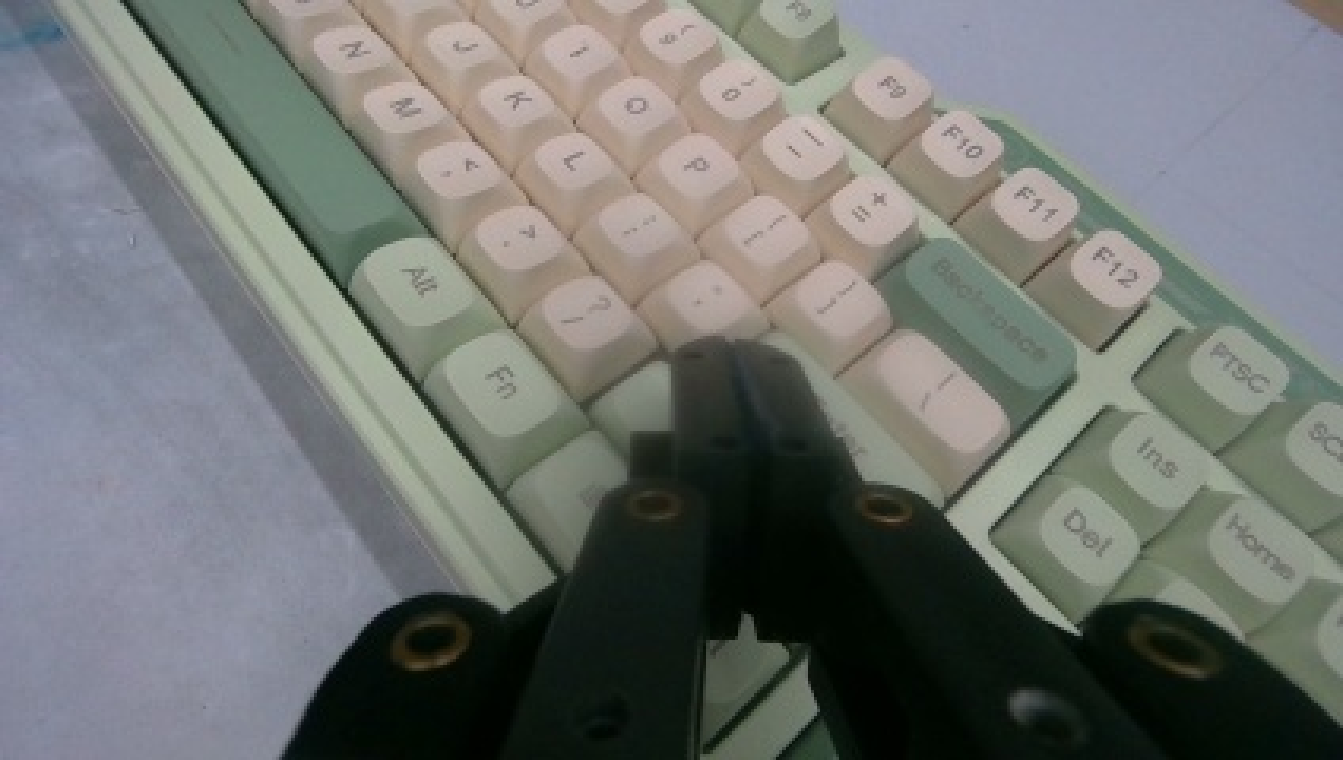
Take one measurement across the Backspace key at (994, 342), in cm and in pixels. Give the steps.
Real size ≈ 3.6 cm
Edges: (906, 256), (1053, 400)
Size in pixels = √((1053 - 906)² + (400 - 256)²) = 206 px
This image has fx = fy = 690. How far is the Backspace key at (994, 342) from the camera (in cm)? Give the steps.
Distance = focal length · real size / size in pixels = 690 · 3.6 / 206 = 12.1 cm
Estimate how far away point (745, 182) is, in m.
0.134
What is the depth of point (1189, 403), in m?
0.122
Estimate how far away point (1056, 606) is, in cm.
10.8
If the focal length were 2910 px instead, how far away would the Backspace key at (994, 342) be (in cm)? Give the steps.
Distance = focal length · real size / size in pixels = 2910 · 3.6 / 206 = 50.9 cm
